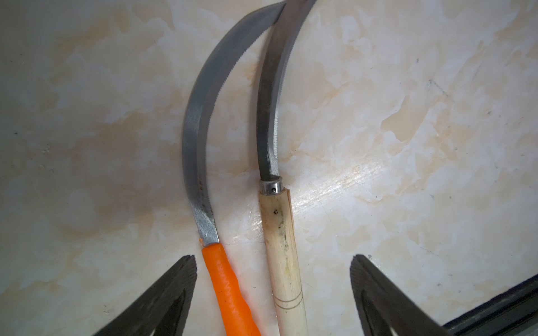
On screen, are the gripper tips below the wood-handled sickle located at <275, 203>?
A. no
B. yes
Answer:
B
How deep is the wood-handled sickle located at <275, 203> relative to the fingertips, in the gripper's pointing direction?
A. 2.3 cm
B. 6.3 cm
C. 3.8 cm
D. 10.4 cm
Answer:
C
